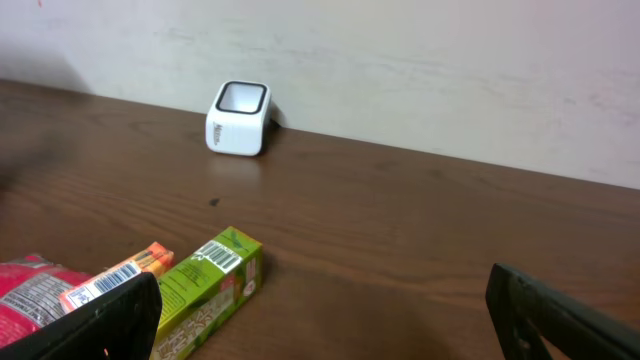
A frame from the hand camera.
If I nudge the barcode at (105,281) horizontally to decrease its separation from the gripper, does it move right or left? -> Right
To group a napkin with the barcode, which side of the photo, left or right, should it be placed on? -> Left
